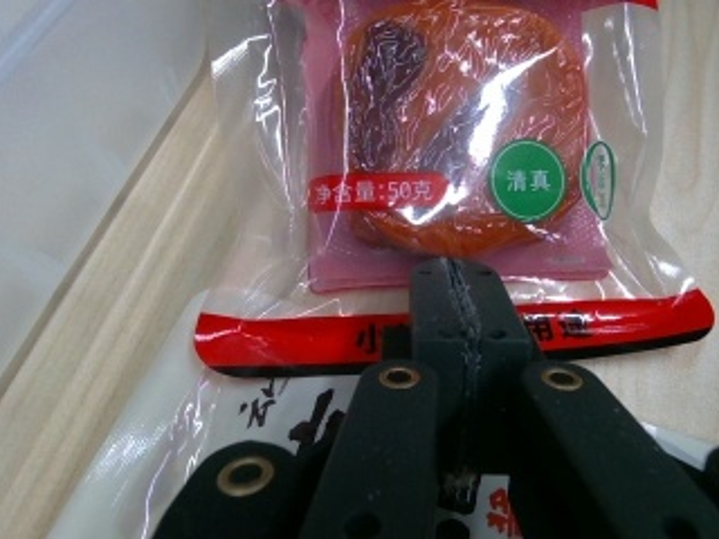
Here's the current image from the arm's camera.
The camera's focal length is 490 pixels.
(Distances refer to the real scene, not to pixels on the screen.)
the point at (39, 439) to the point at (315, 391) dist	2.4 inches.
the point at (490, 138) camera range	3.5 inches.
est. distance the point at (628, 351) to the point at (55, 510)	4.9 inches.
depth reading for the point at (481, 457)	3.0 inches.
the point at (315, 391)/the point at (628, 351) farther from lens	The point at (628, 351).
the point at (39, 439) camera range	4.1 inches.
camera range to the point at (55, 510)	3.9 inches.
